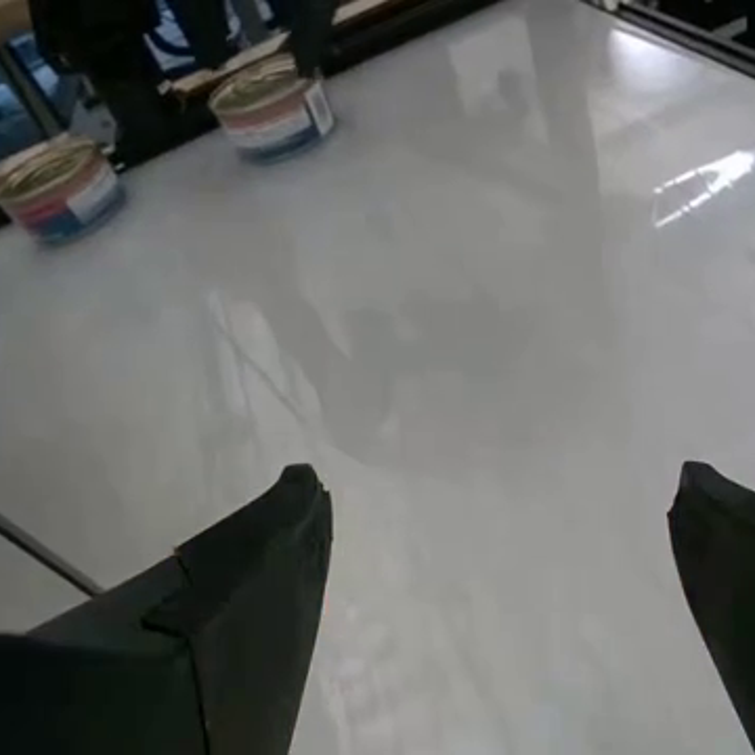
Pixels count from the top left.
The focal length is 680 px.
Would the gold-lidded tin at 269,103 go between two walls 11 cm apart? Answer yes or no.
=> yes
